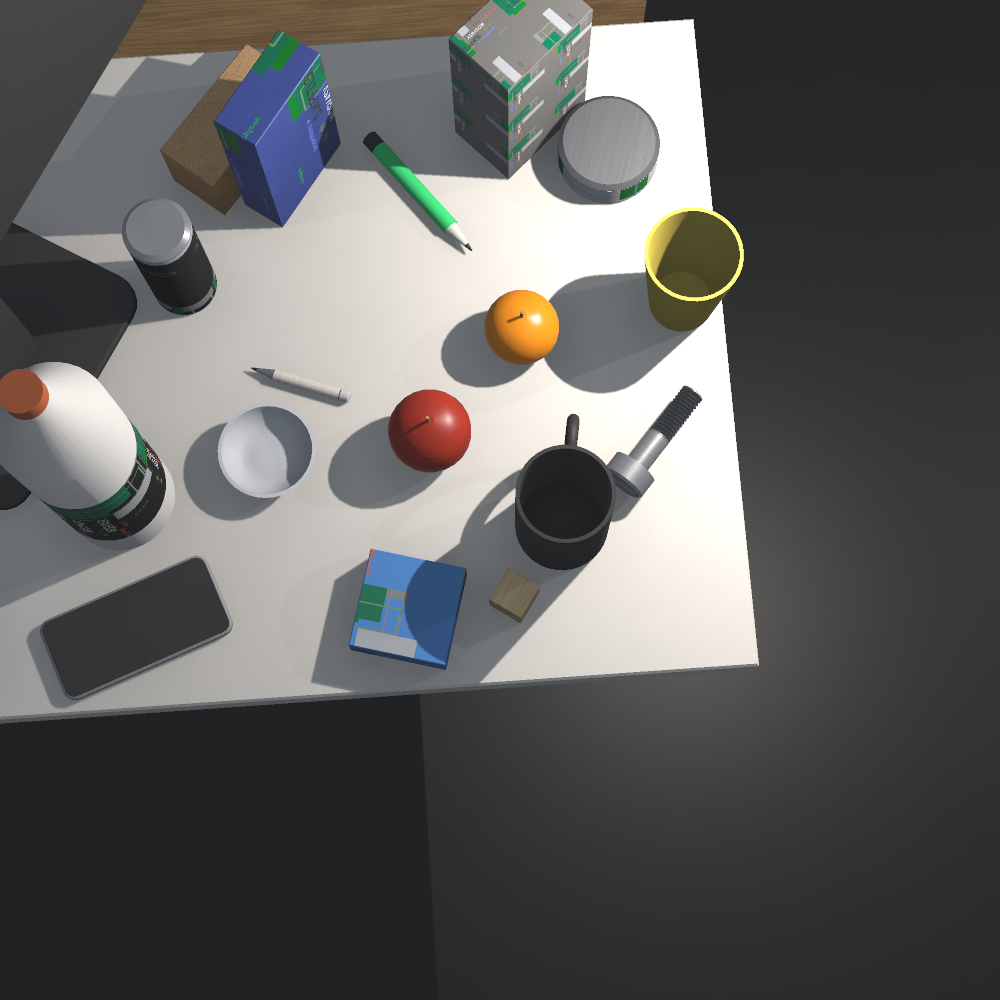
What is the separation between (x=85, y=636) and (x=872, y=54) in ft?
5.028

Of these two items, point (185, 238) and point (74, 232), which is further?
point (74, 232)

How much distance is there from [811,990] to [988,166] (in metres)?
1.118

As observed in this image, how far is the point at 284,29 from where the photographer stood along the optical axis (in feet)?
6.650

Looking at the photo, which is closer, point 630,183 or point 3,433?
point 3,433

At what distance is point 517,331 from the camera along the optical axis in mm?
1447

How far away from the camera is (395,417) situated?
4.713 ft

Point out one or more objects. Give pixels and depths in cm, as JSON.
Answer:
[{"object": "can", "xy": [608, 149], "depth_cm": 150.2}, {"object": "bolt", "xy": [652, 445], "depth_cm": 145.2}]

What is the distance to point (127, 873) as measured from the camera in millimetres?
2260

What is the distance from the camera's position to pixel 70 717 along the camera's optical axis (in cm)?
145.7

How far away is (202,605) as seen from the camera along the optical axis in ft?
4.747

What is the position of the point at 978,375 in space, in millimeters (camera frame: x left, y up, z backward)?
(-633, 165, -2395)

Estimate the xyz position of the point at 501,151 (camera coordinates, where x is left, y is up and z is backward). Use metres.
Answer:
(-0.001, 0.287, -1.490)

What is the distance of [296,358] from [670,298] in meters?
0.319

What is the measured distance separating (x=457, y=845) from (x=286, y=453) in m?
0.924

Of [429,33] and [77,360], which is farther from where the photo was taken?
[429,33]

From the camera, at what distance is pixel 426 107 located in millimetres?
1549

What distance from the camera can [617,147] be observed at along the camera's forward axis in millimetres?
1502
